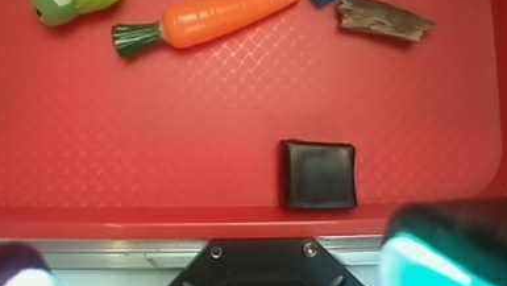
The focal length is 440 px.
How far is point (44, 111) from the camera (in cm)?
28.7
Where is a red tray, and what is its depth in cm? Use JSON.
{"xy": [156, 149], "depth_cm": 28.6}
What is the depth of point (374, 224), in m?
0.271
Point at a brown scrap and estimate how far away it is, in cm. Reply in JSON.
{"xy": [383, 17], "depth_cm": 28.3}
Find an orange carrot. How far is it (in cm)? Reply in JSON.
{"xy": [210, 20], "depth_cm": 27.3}
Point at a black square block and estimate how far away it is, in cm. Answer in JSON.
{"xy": [320, 174], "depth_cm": 26.6}
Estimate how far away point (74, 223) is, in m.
0.268
